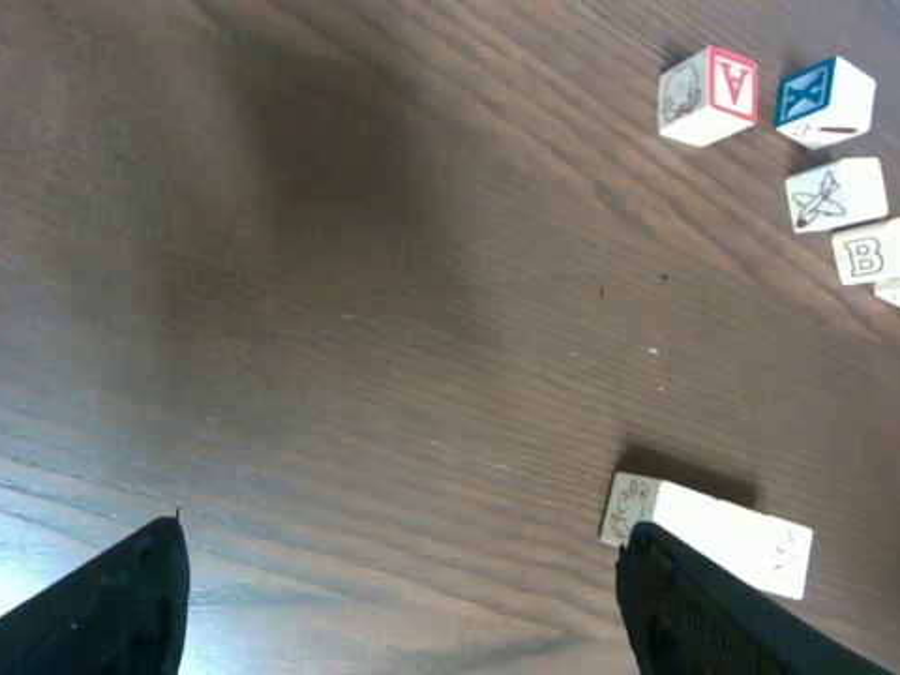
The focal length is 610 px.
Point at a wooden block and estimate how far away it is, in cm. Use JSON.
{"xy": [752, 542], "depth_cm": 25.1}
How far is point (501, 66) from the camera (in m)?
0.26
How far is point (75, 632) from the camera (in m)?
0.07
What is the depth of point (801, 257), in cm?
32.0
